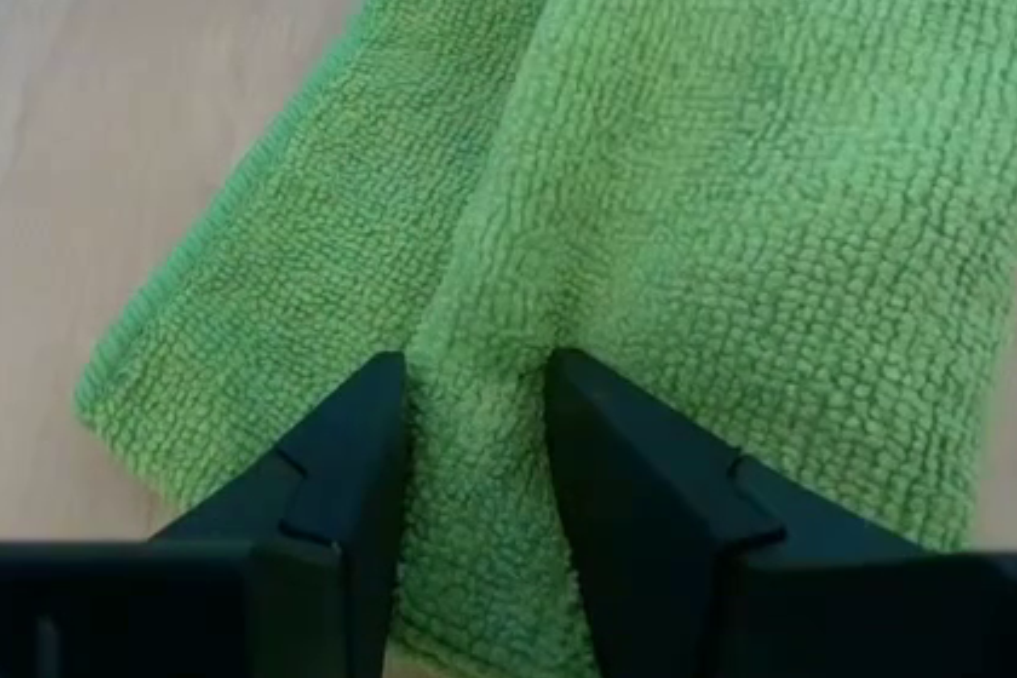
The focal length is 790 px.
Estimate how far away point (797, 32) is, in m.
0.12
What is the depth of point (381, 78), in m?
0.13
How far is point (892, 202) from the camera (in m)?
0.10
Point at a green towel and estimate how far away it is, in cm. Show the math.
Pixel: (478, 345)
Edges: (280, 116), (1008, 315)
Apparent size = √((1008 - 280)² + (315 - 116)²) = 755 px
True size ≈ 10.4 cm
Distance = focal length · true size / apparent size = 790 · 10.4 / 755 = 10.9 cm
